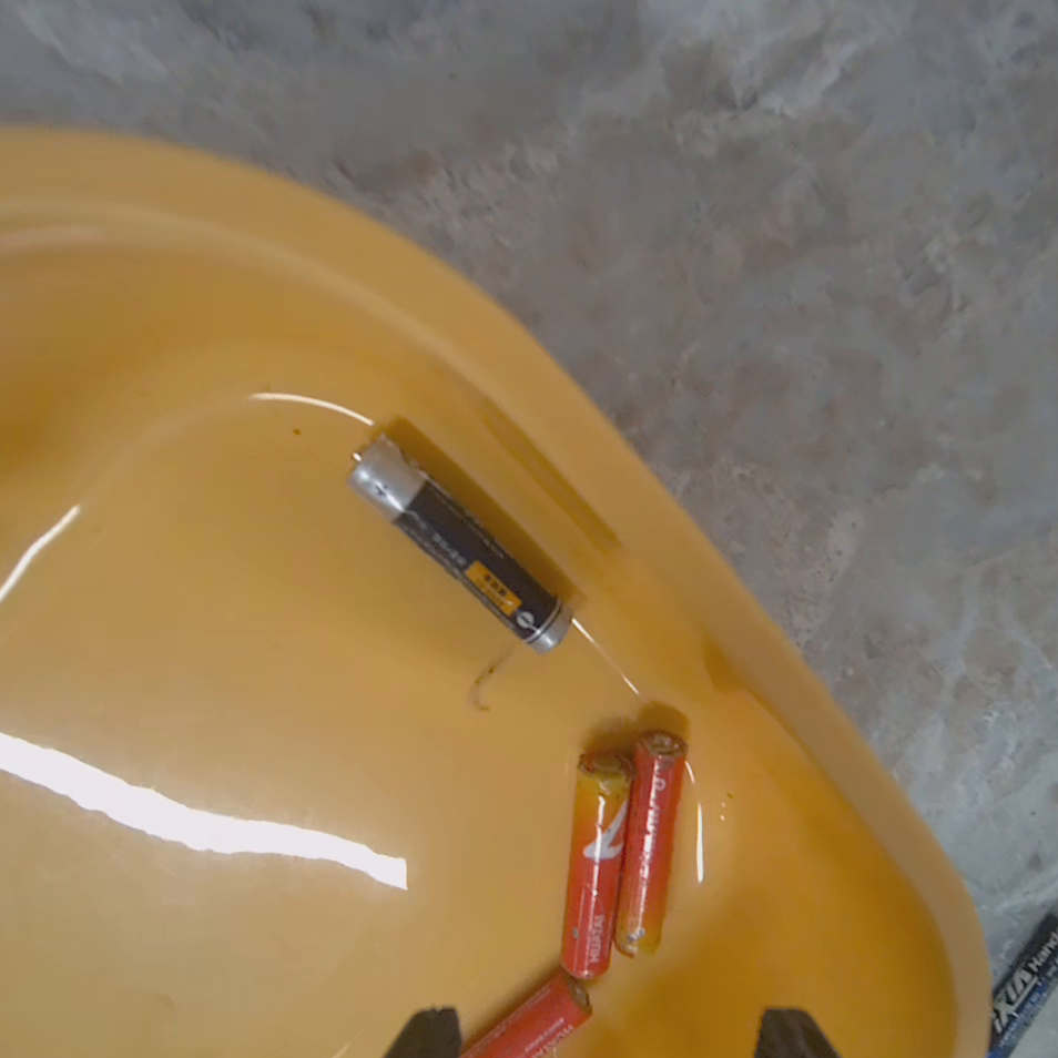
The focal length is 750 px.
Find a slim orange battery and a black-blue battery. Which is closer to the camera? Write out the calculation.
Slim orange battery: at (657, 759), depth ~ 14.6 cm
Black-blue battery: at (1056, 944), depth ~ 19.0 cm
Depths: 14.6 < 19.0
Closer to the camera: slim orange battery
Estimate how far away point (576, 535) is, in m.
0.14
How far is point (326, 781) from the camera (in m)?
0.14
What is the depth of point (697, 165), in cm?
12.6
